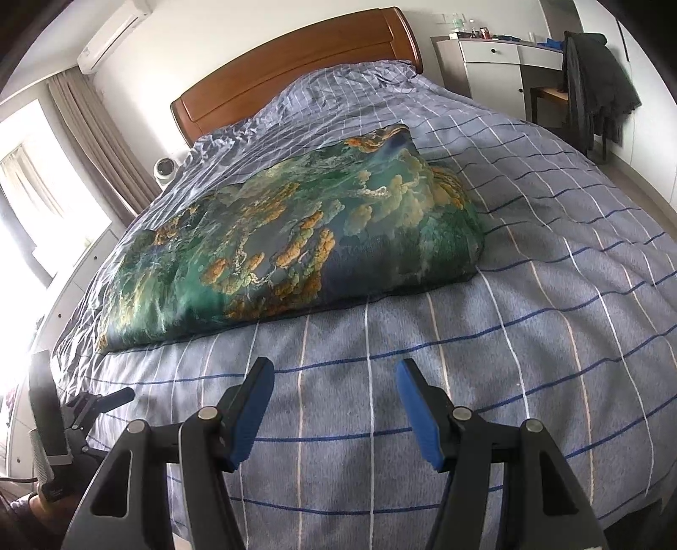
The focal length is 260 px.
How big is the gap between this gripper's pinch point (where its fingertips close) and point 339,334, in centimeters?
7.5

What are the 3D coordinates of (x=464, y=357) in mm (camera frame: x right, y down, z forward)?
(87, 42, 154)

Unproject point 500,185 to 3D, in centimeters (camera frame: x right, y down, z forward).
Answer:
(20.0, -12.9, 24.5)

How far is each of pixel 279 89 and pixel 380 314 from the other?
188.7 centimetres

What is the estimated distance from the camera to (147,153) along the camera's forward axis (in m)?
1.81

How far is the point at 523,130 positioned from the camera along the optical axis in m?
0.29

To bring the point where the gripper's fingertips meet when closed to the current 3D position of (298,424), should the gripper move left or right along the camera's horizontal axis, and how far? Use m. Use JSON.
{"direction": "left", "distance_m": 0.026}

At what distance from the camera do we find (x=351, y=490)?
12.8cm

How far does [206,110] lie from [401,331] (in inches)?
86.19

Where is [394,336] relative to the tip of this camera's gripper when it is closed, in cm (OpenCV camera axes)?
(4.4, -0.6, 5.8)

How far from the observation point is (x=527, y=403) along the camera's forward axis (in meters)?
0.11

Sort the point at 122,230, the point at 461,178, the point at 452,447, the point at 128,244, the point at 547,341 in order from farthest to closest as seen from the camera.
the point at 122,230, the point at 128,244, the point at 461,178, the point at 547,341, the point at 452,447

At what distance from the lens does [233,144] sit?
1199mm

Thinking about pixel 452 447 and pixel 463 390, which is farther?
pixel 463 390

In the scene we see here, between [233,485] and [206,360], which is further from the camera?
[206,360]

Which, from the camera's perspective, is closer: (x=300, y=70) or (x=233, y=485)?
(x=233, y=485)

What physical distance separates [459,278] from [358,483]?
0.17 m

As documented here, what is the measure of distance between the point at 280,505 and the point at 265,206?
28.2cm

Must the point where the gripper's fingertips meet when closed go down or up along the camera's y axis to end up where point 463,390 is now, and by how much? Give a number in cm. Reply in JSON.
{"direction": "down", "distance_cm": 2.3}

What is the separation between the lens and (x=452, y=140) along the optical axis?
0.35m

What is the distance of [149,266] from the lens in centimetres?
33.7

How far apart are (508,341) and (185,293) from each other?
0.30 m

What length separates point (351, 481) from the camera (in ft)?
0.43

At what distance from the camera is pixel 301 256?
207 millimetres

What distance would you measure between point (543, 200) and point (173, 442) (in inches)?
13.93

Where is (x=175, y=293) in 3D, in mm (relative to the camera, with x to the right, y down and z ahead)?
(-182, -1, 262)

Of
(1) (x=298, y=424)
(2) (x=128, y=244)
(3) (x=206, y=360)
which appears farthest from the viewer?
(2) (x=128, y=244)
